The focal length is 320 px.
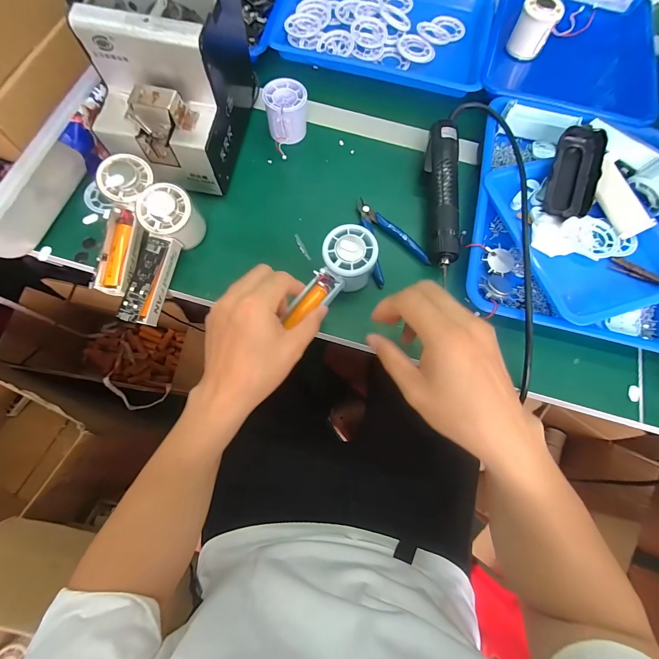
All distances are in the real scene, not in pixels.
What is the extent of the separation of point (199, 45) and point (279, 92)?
135 mm

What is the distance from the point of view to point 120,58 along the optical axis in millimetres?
316

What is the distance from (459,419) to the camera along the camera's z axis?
23.8 cm

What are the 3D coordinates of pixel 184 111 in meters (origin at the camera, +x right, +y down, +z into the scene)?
(-0.156, -0.235, 0.345)

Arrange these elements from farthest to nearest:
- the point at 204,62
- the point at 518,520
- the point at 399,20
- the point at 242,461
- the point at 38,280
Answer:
1. the point at 38,280
2. the point at 242,461
3. the point at 399,20
4. the point at 204,62
5. the point at 518,520

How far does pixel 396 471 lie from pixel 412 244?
0.458 meters

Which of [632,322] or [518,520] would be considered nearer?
[518,520]

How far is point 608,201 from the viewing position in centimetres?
40.3

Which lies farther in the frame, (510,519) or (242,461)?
(242,461)

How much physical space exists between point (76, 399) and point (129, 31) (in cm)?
93.7

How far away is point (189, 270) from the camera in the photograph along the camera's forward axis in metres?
0.387

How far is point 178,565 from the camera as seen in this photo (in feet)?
1.058

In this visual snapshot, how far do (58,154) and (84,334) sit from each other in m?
0.866

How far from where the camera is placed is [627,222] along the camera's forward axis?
0.381 meters

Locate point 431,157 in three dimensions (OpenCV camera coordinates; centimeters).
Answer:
(13.1, -22.2, 41.4)

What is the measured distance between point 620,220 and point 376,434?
528mm

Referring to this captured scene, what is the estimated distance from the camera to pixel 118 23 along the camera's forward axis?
0.295 metres

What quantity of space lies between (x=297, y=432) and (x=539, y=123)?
693mm

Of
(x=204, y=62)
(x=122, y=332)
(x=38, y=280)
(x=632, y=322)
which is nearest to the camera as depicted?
(x=204, y=62)

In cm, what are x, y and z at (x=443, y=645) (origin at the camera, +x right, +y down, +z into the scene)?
(9.1, 25.2, 25.5)

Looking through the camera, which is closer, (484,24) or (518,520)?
(518,520)

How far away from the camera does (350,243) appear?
13.16 inches

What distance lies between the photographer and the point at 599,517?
0.872 metres
